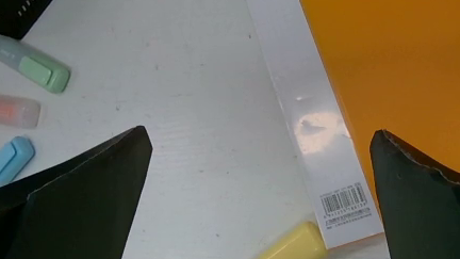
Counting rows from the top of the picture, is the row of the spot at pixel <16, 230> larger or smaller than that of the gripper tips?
Larger.

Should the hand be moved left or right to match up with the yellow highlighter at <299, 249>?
Right.

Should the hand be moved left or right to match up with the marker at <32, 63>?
Left.

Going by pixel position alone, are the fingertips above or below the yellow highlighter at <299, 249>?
Above.

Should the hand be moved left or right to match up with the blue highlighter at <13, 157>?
Left.

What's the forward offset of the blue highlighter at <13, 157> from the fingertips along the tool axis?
3.8 in.

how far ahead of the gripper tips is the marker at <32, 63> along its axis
6.4 in.

